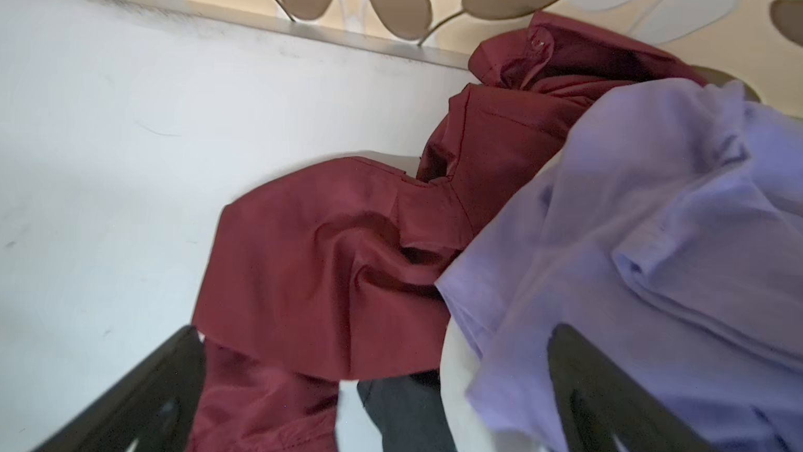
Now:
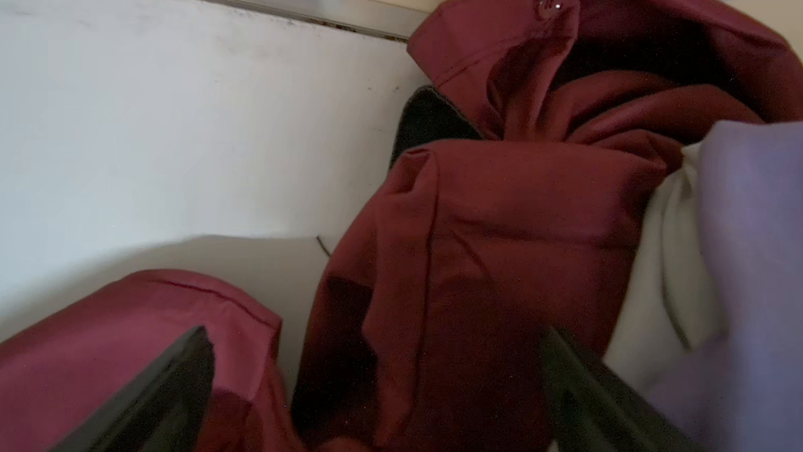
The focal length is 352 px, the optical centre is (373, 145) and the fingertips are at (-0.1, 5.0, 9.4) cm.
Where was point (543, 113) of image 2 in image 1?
[526, 87]
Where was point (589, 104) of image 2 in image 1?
[556, 85]
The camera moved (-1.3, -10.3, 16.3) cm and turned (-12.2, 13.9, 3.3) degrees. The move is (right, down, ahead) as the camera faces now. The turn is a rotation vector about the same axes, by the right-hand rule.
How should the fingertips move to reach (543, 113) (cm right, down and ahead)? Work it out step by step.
In image 1: (526, 87)
Lens distortion: small
Corrected for the turn = (526, 87) rotated by (12.2, -13.9, -3.3) degrees = (433, 7)
Shift in x = 433 - 543 = -110 px
Pixels from centre = 433 - 373 = 60 px
Depth = (focal length × move right - pixels from centre × move ahead) / shift = (352 × (-1.3) - 60 × 16.3) / (-110) = (-457.6 - 978) / (-110) = -1435.6 / (-110) = 13.1 cm
Right of the camera = (x - centre x) × depth / focal length = (543 - 373) × 13.1 / 352 = 6.3 cm
Down from the camera = (y - centre y) × depth / focal length = (113 - 145) × 13.1 / 352 = -1.2 cm
From the fingertips = (right, down, depth) - fingertips = (6.3, -1.2, 13.1) - (-0.1, 5.0, 9.4) = (6.4, -6.2, 3.7) cm
If I closed now, would that point be between the fingertips? no
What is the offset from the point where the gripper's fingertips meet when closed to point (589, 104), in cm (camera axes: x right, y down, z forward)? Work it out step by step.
In image 1: (556, 85)
Lens distortion: small
Corrected for the turn = (556, 85) rotated by (12.2, -13.9, -3.3) degrees = (460, 5)
Shift in x = 460 - 589 = -129 px
Pixels from centre = 460 - 373 = 87 px
Depth = (focal length × move right - pixels from centre × move ahead) / shift = (352 × (-1.3) - 87 × 16.3) / (-129) = (-457.6 - 1418.1) / (-129) = -1875.7 / (-129) = 14.5 cm
Right of the camera = (x - centre x) × depth / focal length = (589 - 373) × 14.5 / 352 = 8.9 cm
Down from the camera = (y - centre y) × depth / focal length = (104 - 145) × 14.5 / 352 = -1.7 cm
From the fingertips = (right, down, depth) - fingertips = (8.9, -1.7, 14.5) - (-0.1, 5.0, 9.4) = (9.0, -6.7, 5.1) cm
If I closed now, would that point be between the fingertips? no
